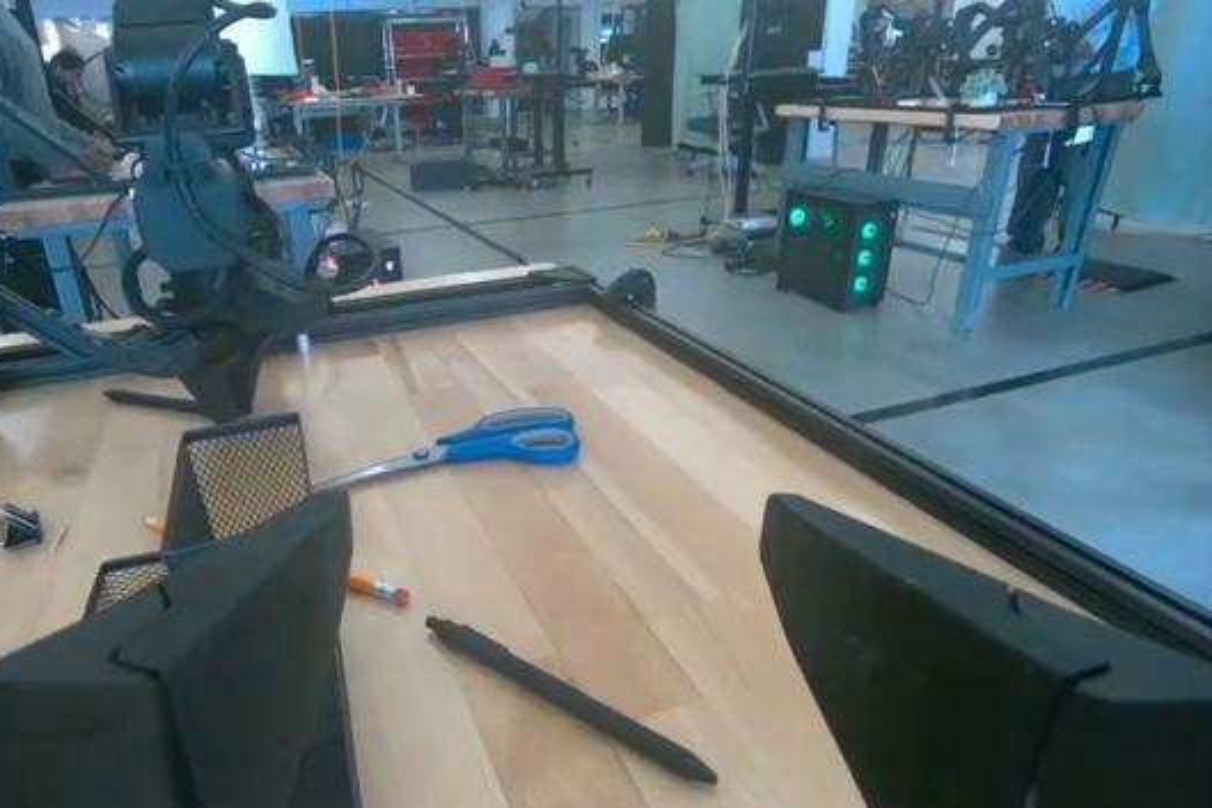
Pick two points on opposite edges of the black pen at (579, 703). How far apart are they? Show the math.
Real size ~ 14.6 cm
Opposite edges: (427, 618), (715, 780)
Size in pixels = sqrt((715 - 427)**2 + (780 - 618)**2) = 330 px
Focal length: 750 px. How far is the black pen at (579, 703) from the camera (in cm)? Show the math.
Depth = focal length * real size / size in pixels = 750 * 14.6 / 330 = 33.2 cm
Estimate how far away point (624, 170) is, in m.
4.851
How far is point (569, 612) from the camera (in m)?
0.371
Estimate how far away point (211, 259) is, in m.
0.449
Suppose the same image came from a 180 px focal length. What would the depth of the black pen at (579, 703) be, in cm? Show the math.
Depth = focal length * real size / size in pixels = 180 * 14.6 / 330 = 8.0 cm
